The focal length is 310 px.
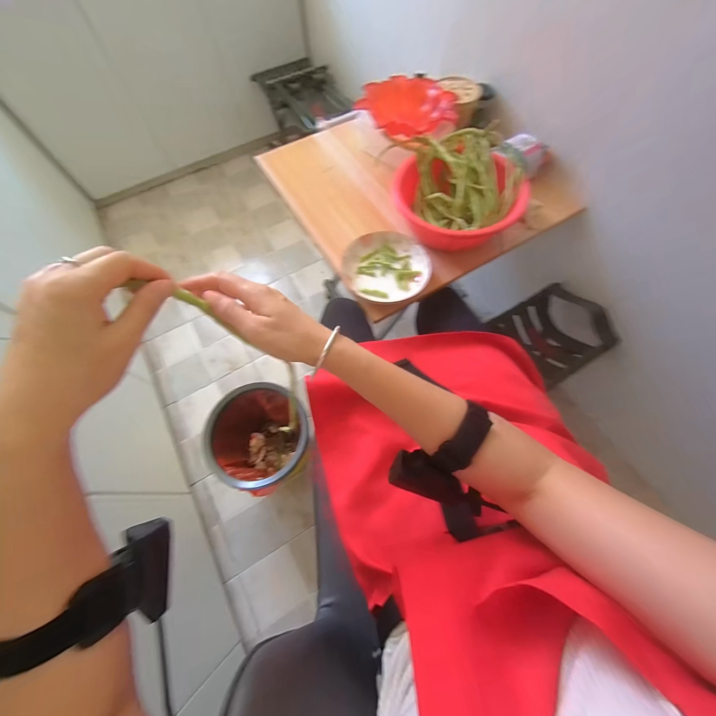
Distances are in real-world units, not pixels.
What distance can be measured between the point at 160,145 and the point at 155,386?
1235 mm

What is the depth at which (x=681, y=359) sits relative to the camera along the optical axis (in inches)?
23.37

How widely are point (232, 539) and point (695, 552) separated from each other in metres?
1.019

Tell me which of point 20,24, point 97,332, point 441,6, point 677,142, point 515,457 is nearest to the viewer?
point 97,332

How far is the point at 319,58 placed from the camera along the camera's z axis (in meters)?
1.443

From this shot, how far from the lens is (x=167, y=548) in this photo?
0.847ft

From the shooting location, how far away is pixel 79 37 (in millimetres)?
1177

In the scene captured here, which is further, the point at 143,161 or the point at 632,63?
the point at 143,161

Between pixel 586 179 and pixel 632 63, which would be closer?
pixel 632 63

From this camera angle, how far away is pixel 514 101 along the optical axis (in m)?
0.774

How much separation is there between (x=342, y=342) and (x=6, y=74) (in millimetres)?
1865

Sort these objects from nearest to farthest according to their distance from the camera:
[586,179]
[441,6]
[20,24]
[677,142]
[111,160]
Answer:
[677,142], [586,179], [441,6], [20,24], [111,160]

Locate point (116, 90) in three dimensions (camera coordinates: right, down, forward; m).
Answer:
(-1.046, -1.158, 1.325)

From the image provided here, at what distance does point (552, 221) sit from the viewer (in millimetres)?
737

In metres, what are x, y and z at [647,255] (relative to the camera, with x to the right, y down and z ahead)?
(0.568, -0.201, 0.602)

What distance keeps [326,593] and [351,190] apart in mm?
843

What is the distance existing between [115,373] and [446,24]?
1.202m

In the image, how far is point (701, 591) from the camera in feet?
0.538

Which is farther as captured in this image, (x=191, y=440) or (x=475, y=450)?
(x=191, y=440)

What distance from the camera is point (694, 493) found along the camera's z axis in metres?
0.678

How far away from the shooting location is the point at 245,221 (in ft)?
4.854

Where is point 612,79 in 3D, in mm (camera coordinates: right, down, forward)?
(491, -537, 592)

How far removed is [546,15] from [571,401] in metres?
0.996
